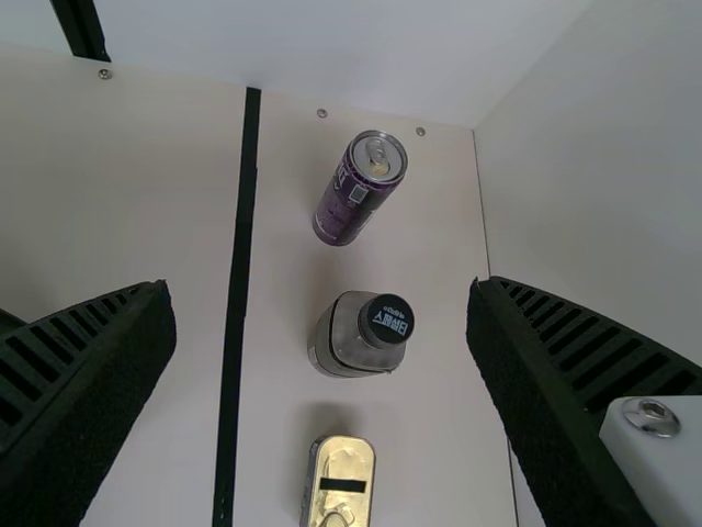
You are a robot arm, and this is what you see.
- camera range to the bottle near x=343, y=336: 343 mm
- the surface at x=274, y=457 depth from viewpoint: 418 mm
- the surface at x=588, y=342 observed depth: 81 mm
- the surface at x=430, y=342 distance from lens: 504 mm
